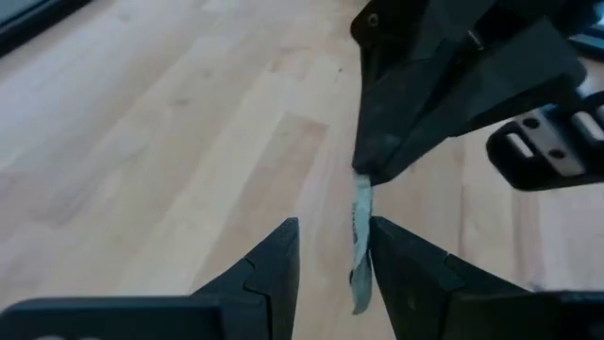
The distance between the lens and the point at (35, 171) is 25.5 cm.
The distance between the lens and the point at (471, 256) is 25.4 cm.
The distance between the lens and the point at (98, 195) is 24.9 cm.
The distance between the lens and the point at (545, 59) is 10.5 cm.
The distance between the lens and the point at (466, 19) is 10.2 cm.
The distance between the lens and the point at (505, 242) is 26.4 cm.
